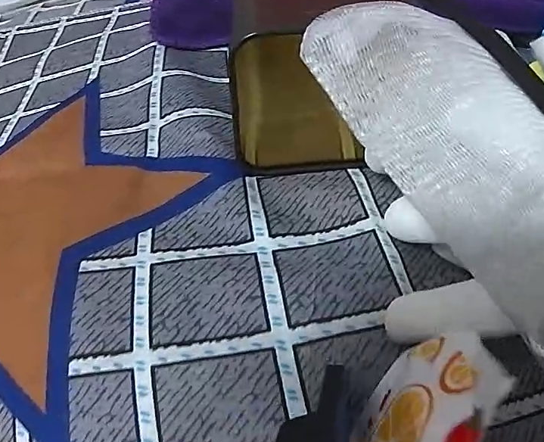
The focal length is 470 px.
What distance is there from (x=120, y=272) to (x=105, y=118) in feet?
0.325

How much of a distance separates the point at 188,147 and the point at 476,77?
4.77 inches

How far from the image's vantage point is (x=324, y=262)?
0.511 ft

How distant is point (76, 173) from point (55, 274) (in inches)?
2.10

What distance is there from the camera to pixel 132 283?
0.500 ft

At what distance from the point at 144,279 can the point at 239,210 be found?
1.74 inches

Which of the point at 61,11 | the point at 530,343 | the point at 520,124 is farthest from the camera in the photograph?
the point at 61,11

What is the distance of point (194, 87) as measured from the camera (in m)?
0.227

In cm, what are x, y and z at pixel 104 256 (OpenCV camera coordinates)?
(-6.1, 1.1, 16.1)

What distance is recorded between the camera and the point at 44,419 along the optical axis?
0.121m

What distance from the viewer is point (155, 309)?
14.5 cm

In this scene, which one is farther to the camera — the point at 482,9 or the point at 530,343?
the point at 482,9

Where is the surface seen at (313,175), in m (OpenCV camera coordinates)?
(0.016, -0.018, 0.187)

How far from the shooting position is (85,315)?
0.472ft

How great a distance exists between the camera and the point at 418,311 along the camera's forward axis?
0.125 m

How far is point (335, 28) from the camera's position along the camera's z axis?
0.372 ft

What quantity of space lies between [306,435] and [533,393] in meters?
0.078

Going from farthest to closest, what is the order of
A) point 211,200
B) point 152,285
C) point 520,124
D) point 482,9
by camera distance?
1. point 482,9
2. point 211,200
3. point 152,285
4. point 520,124

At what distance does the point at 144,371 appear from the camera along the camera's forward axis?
130 millimetres

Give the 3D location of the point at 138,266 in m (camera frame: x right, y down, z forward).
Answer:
(-0.047, 0.015, 0.157)

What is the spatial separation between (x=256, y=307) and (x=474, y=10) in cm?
23.5

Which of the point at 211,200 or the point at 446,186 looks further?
the point at 211,200

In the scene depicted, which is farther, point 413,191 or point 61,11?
point 61,11
